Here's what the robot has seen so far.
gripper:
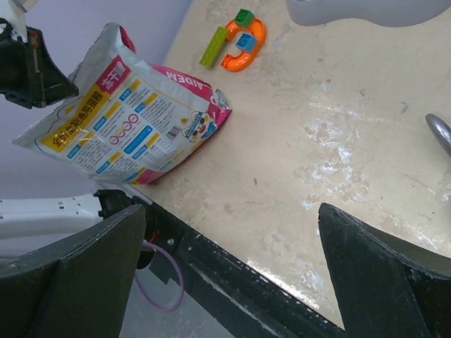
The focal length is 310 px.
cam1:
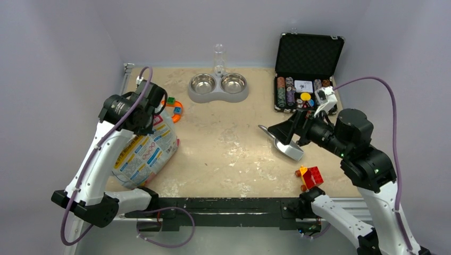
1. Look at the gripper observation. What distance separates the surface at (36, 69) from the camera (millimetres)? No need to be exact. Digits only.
390
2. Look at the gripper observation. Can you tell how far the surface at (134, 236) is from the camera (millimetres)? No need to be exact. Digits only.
133
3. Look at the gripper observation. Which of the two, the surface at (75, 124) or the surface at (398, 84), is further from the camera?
surface at (75, 124)
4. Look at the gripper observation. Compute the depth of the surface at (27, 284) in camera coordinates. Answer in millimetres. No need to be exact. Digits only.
65
